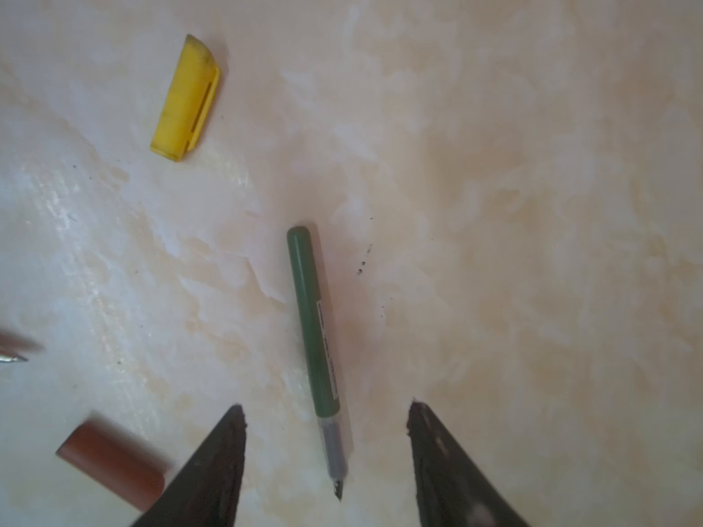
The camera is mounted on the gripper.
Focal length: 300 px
Compared with panning left, does panning the camera right carry less or more chance of the yellow cap at [187, 98] blocking the middle of the view?
Less
If I slice the image with a vertical cut through the gripper, which piece, right or left, would not contain the yellow cap at [187, 98]?
Right
Moving your eyes upward from the bottom of the picture, which do you hit first: the yellow cap at [187, 98] or the brown cap at [112, 457]?
The brown cap
Which is nearer to bumping into the top border of the picture: the brown cap at [112, 457] or the yellow cap at [187, 98]?
The yellow cap
If the gripper slid straight sideways into the brown cap at [112, 457], which side of the brown cap at [112, 457], as the camera sees it, would take the hit, left or right?
Right
